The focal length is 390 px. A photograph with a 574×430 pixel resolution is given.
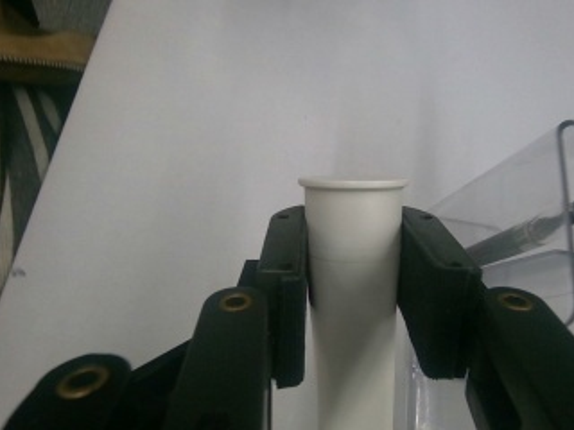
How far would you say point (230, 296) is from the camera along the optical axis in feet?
0.232

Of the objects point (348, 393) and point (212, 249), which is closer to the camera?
point (348, 393)

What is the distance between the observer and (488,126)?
0.245 m

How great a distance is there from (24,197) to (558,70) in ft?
1.204

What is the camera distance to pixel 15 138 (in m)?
0.248

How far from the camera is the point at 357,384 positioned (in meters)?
0.094

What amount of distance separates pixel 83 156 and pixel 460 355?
7.35 inches

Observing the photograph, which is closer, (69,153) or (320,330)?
(320,330)

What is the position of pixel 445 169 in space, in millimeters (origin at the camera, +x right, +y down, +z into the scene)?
(96, -28, 230)

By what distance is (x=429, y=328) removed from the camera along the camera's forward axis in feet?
0.246

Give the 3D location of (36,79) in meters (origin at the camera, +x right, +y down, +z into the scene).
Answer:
(-0.165, -0.090, 0.266)

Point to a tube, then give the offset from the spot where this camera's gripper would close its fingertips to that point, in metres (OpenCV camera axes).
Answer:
(354,269), offset (0.000, 0.004, -0.023)

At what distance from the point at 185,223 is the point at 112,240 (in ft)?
0.111

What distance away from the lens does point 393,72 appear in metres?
0.244

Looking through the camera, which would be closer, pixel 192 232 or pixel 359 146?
pixel 192 232

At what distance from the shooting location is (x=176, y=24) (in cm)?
22.4

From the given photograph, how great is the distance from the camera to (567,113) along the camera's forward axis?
0.857 feet

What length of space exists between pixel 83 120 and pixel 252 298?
6.76 inches
